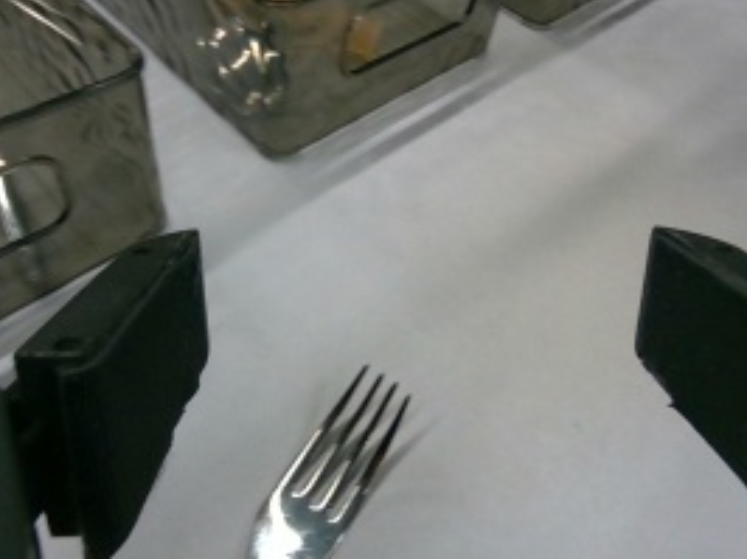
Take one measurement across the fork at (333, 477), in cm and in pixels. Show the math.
Actual span ≈ 2.4 cm
Opposite edges: (299, 455), (365, 498)
Apparent span = sqrt((365 - 299)^2 + (498 - 455)^2) = 79 px
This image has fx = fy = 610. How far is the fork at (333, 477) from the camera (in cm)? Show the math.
Depth = focal length * actual span / apparent span = 610 * 2.4 / 79 = 18.5 cm
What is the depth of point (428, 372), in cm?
21.0
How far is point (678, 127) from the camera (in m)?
0.314
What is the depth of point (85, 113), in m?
0.172
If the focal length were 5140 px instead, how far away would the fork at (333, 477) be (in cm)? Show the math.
Depth = focal length * actual span / apparent span = 5140 * 2.4 / 79 = 156.2 cm
